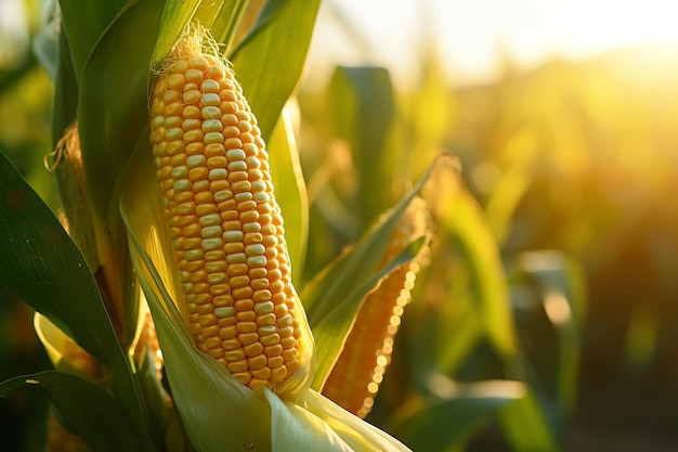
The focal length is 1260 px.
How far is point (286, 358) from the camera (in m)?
0.612
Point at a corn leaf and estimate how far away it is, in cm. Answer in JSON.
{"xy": [481, 267], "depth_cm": 114.9}
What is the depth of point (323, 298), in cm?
73.3
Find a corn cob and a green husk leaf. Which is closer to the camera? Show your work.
Corn cob: at (222, 219), depth: about 60.0 cm
Green husk leaf: at (290, 190), depth: about 74.3 cm
Depths: 60.0 < 74.3
Closer: corn cob
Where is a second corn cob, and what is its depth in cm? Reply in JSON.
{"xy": [377, 323], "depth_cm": 72.7}
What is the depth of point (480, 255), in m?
1.151
